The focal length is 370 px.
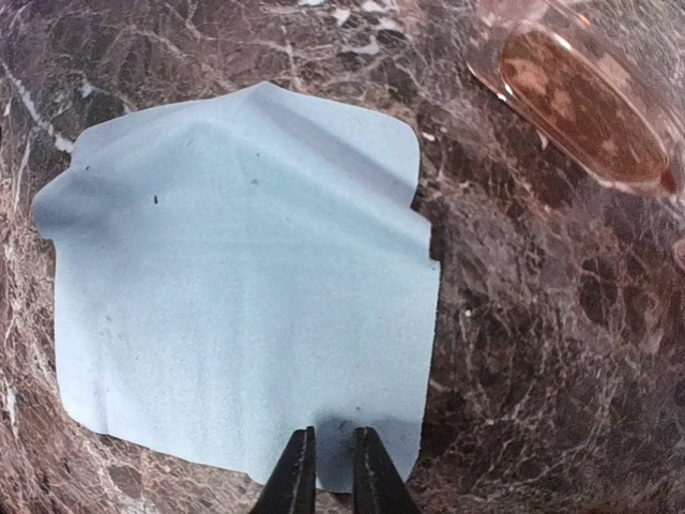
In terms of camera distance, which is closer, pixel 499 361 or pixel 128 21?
pixel 499 361

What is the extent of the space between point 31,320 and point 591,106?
226mm

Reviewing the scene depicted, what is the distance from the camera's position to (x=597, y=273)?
8.8cm

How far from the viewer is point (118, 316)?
110 mm

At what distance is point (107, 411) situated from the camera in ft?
0.359

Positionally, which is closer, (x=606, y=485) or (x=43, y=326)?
(x=606, y=485)

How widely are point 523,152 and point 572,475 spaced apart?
10.2 cm

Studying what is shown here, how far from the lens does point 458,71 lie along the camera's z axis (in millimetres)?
98

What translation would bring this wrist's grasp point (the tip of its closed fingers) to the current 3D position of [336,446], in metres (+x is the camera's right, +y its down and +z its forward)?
(0.001, -0.006, -0.012)

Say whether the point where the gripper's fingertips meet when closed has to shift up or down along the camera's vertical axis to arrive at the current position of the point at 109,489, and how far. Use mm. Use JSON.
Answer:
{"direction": "down", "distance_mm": 42}

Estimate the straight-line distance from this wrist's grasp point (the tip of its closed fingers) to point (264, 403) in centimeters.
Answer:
2.3

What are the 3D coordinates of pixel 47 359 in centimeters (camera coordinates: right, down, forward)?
(-11.8, 4.2, 11.6)

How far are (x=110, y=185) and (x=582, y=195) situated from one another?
0.147 meters

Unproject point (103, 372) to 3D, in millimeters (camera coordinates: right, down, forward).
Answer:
(-82, 41, 110)

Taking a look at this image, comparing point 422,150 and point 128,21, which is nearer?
point 422,150

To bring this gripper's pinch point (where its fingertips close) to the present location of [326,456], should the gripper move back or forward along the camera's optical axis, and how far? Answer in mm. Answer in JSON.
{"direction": "back", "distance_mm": 17}

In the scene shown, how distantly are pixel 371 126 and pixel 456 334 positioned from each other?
0.206 feet

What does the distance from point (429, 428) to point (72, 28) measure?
0.231 m

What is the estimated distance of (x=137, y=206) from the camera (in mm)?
109

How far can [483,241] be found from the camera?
3.73 inches

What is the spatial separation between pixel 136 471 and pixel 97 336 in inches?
2.07

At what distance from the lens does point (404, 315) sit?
0.096 metres

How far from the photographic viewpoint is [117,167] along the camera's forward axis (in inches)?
3.93

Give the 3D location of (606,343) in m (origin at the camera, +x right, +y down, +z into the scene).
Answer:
(0.082, 0.025, 0.087)

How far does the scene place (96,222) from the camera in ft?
0.362
